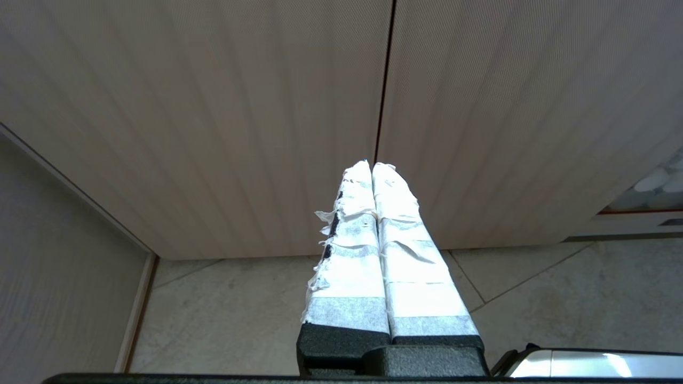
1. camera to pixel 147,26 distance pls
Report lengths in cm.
That's 28.2 cm.
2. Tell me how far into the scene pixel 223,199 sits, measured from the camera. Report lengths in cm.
51.4 cm, roughly.
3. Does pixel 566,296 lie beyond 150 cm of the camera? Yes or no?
no
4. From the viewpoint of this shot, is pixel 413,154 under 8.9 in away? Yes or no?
no
